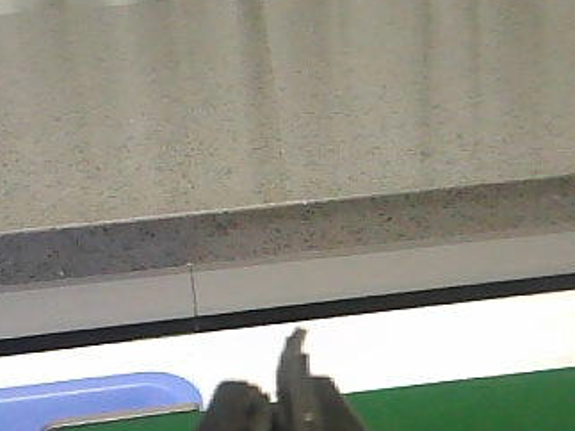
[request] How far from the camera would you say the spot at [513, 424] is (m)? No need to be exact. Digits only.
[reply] 0.41
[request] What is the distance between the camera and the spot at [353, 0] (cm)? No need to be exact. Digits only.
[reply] 108
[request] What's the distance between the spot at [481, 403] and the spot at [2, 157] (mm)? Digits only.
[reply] 429
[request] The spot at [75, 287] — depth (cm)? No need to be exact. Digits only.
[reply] 59
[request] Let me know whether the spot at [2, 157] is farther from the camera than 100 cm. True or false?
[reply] False.
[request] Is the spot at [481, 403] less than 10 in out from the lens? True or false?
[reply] False.
